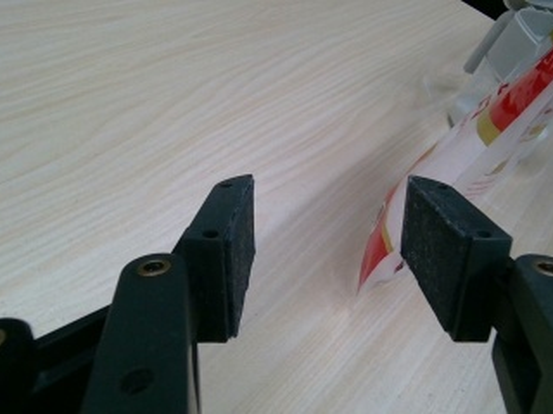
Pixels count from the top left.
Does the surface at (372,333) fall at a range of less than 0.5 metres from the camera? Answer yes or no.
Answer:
yes
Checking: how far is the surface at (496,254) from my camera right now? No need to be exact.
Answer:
Estimated at 0.07 metres.
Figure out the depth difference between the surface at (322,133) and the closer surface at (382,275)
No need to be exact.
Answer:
I'd say 0.10 metres.
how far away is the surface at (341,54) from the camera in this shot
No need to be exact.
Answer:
Maybe 0.39 metres.
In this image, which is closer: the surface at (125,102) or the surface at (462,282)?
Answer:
The surface at (462,282).
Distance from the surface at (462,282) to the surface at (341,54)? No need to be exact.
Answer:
Just about 0.36 metres.
